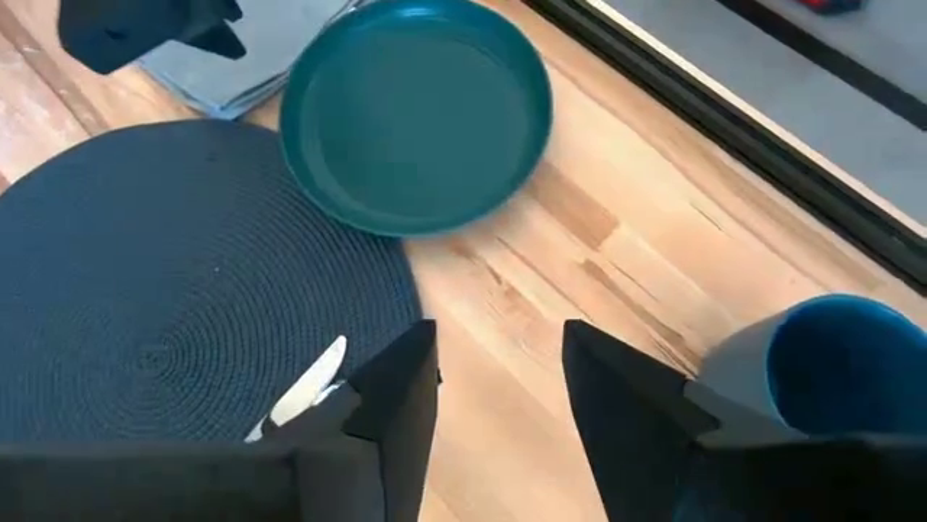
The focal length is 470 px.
Forward distance along the gripper's axis, fingertips to the blue cup at [821, 367] (millimetres)?

140 mm

Is the target, the blue cup at [821, 367], left or right of where the fingers are?

Right

Vertically, in the tool's frame, how far is it from the tool tip's line to the blue cup at [821, 367] (millimetres)?

Down: 98 mm

